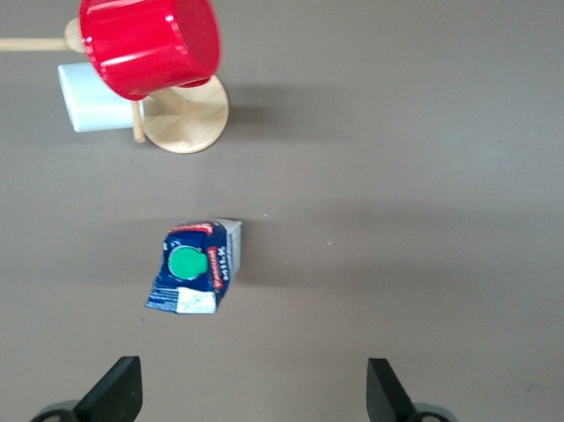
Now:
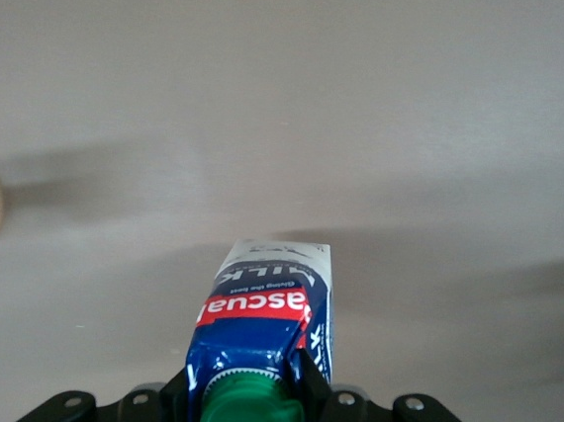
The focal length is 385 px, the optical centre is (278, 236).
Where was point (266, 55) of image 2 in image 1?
[433, 45]
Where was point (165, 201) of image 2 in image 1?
[343, 134]
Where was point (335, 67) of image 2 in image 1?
[477, 61]
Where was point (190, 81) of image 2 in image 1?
[378, 53]
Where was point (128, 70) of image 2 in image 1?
[337, 38]
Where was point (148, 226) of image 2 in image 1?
[328, 150]
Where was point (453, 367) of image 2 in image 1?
[512, 282]
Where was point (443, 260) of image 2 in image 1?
[520, 207]
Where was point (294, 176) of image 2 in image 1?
[434, 132]
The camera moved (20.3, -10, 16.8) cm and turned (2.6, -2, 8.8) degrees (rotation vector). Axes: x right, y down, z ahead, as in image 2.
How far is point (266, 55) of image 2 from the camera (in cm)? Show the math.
In image 1: (433, 45)
Lens distortion: small
Without the rotation = (433, 45) rotated by (-2.6, 2, -8.8) degrees = (415, 42)
Disparity in x = 415 - 266 = 149 px
Pixels from centre = 415 - 278 = 137 px
Depth = (focal length * move right - pixels from centre * move ahead) / disparity = (385 * 20.3 - 137 * 16.8) / 149 = (7815.5 - 2301.6) / 149 = 5513.9 / 149 = 37.0 cm
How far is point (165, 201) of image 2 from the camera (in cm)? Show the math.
In image 1: (343, 134)
Lens distortion: small
Without the rotation = (343, 134) rotated by (-2.6, 2, -8.8) degrees = (341, 142)
Disparity in x = 341 - 165 = 176 px
Pixels from centre = 341 - 278 = 63 px
Depth = (focal length * move right - pixels from centre * move ahead) / disparity = (385 * 20.3 - 63 * 16.8) / 176 = (7815.5 - 1058.4) / 176 = 6757.1 / 176 = 38.4 cm
